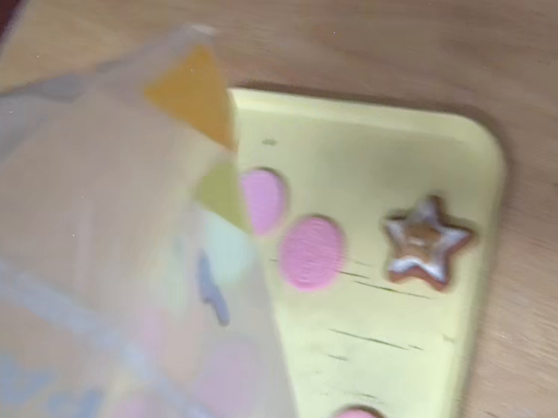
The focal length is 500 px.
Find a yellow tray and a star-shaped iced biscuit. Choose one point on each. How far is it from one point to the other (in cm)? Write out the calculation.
Yellow tray: at (378, 340), depth ~ 27.9 cm
Star-shaped iced biscuit: at (427, 241), depth ~ 28.2 cm
Gap in the image plane ~ 5.9 cm
Depth gap = 28.2 - 27.9 = 0.3 cm
Distance = sqrt(gap in the image plane**2 + depth gap**2) = sqrt(5.9**2 + 0.3**2) = 5.9 cm
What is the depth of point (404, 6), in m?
0.34
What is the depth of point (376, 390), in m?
0.27
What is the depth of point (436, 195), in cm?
29.1
